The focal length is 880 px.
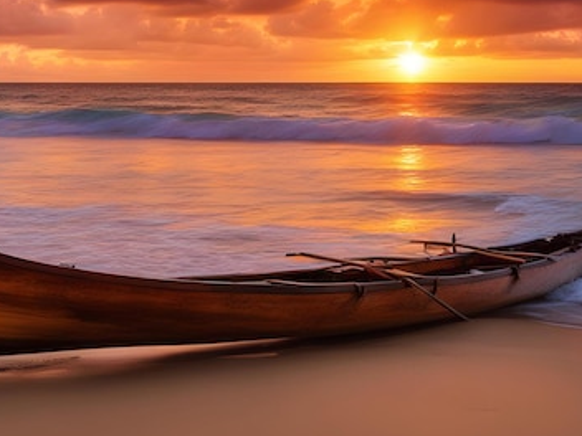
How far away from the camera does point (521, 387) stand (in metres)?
4.81

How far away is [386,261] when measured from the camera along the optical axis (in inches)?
258

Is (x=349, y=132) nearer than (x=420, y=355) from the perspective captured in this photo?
No

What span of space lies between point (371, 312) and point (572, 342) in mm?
1478

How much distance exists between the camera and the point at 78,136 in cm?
3162

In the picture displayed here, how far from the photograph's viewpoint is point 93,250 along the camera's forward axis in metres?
9.42

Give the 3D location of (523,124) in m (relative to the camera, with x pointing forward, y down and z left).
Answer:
(29.54, -3.10, -7.69)

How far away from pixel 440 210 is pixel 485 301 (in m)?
6.65

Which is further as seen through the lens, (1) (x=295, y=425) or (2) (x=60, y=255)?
(2) (x=60, y=255)

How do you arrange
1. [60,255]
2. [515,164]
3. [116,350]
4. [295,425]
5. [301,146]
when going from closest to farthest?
[295,425]
[116,350]
[60,255]
[515,164]
[301,146]

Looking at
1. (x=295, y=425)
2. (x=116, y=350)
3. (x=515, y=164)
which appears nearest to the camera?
(x=295, y=425)

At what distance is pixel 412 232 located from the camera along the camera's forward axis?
11.0 metres

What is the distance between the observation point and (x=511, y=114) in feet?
109

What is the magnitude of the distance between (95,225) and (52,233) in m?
0.84

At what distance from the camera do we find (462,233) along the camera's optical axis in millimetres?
11064

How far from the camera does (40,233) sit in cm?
1033

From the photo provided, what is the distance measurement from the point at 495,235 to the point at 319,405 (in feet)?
22.8

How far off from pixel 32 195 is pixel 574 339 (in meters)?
9.88

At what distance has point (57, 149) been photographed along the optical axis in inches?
987

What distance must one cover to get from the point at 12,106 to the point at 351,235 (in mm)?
38510

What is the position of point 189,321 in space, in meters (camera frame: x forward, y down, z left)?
(4.62, 0.54, 0.54)

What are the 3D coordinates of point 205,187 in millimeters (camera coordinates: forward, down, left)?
(15542, -541, 1508)

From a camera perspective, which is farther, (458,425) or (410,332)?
(410,332)
